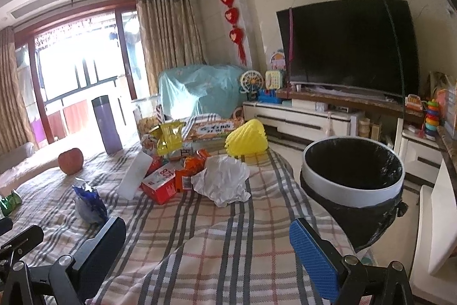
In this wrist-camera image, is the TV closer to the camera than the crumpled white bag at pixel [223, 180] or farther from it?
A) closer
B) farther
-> B) farther
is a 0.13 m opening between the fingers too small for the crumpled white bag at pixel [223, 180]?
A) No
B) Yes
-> A) No
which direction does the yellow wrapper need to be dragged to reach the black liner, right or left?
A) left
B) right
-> B) right
